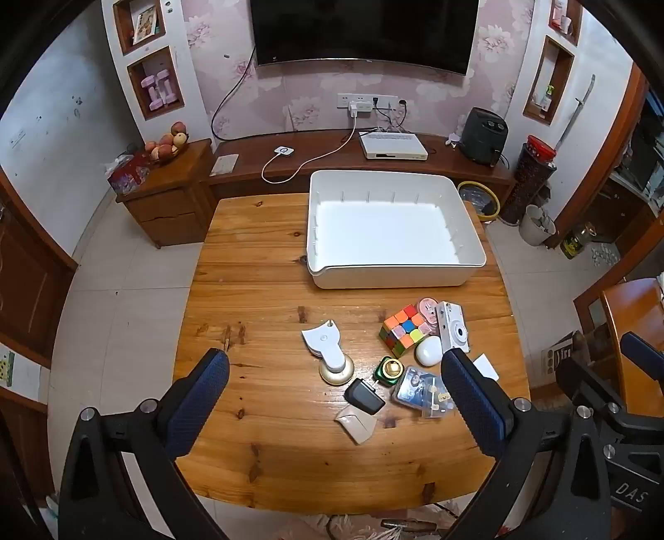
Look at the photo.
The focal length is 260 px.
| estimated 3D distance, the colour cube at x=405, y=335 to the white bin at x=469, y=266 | 15.5 cm |
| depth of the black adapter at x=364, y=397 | 32.2 cm |
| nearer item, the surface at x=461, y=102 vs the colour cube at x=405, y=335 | the colour cube at x=405, y=335 |
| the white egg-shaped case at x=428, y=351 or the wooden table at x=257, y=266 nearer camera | the white egg-shaped case |
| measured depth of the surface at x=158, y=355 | 95.2 cm |
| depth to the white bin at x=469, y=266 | 36.4 cm |
